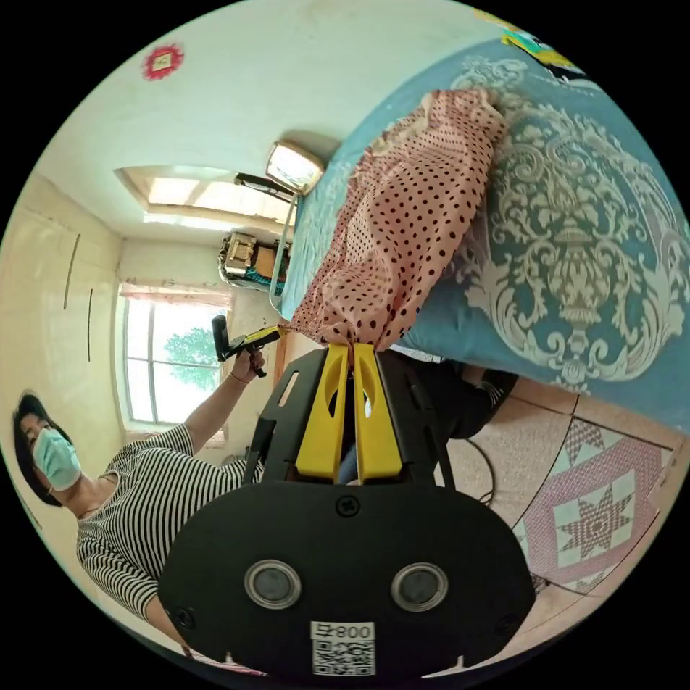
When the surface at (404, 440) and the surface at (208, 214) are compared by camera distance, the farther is the surface at (208, 214).
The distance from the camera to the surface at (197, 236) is 2.51 metres.
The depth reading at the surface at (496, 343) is 0.22 metres.
